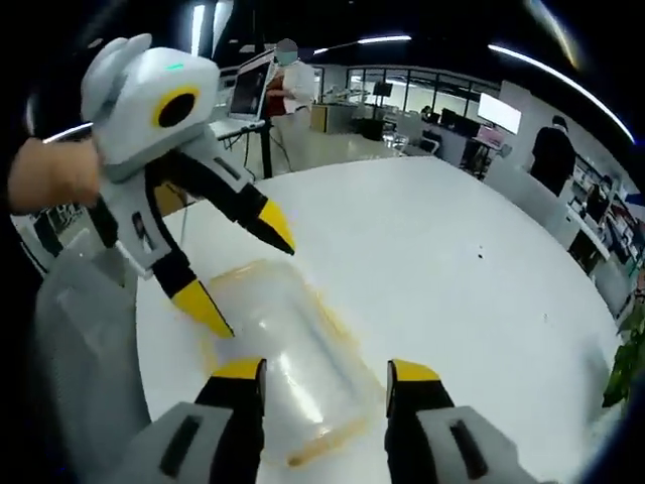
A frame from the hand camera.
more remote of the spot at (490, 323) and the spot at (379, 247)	spot at (379, 247)
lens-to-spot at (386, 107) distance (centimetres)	413.8
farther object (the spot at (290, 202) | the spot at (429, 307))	spot at (290, 202)
